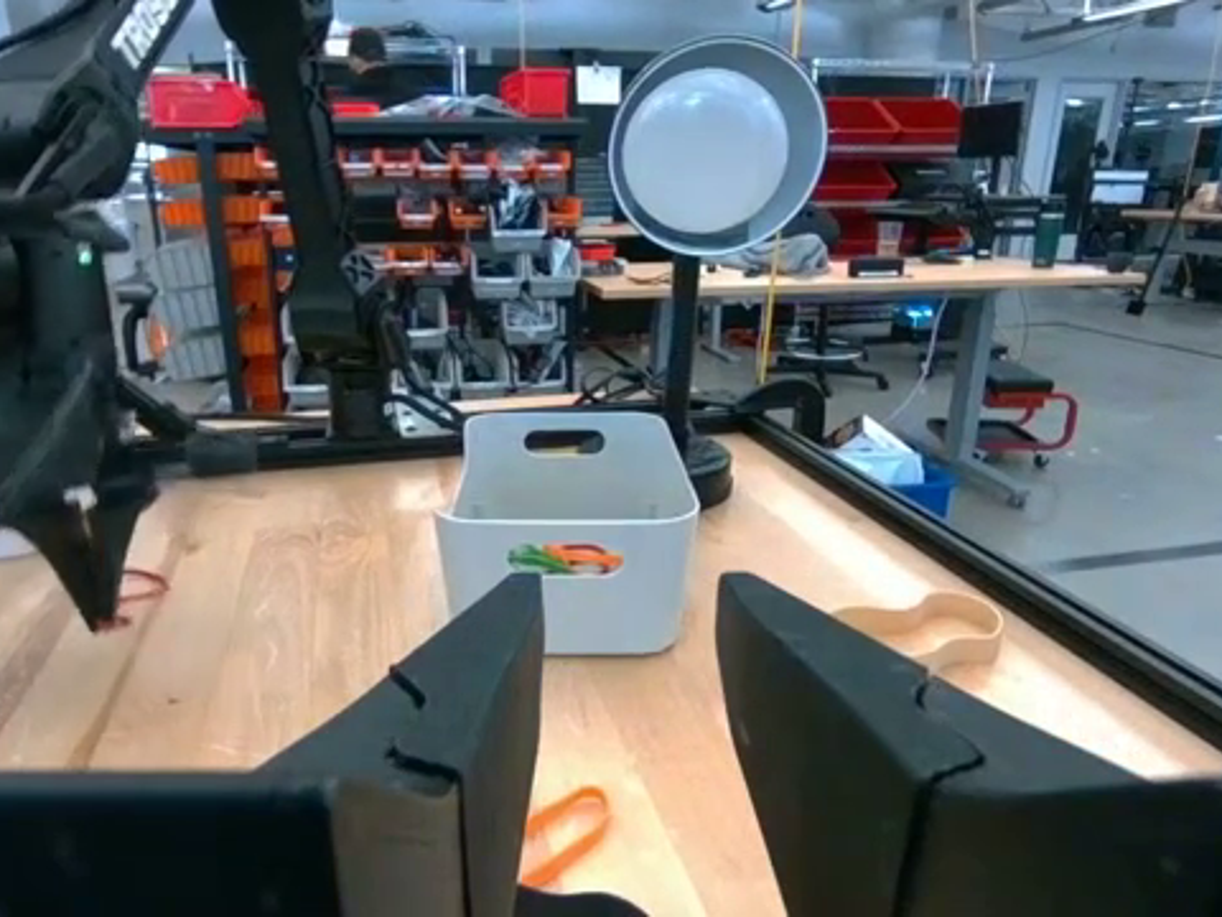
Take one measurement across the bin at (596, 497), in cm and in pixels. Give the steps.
Real span ~ 12.7 cm
Edge pixels: (436, 533), (693, 533)
Span in the image = 693 - 436 = 257 px
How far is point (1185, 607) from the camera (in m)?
2.122
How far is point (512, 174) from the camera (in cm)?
222.9
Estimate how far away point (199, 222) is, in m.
2.599
